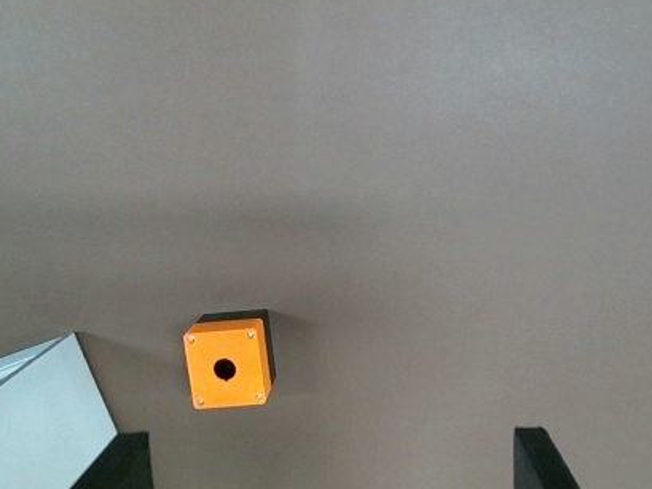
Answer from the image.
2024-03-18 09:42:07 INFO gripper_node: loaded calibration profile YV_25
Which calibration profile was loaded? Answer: The loaded calibration profile was YV_25.
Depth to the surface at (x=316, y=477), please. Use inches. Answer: 27.2
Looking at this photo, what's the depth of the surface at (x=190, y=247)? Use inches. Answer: 25.6
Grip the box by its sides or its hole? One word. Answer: Sides
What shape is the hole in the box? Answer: The hole is round, with a tiny notch at its edge.
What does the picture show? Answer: An orange and black box with a round hole in its face sits on a plain grey-brown surface, with a pale angular object at the left edge and dark gripper tips at the bottom.
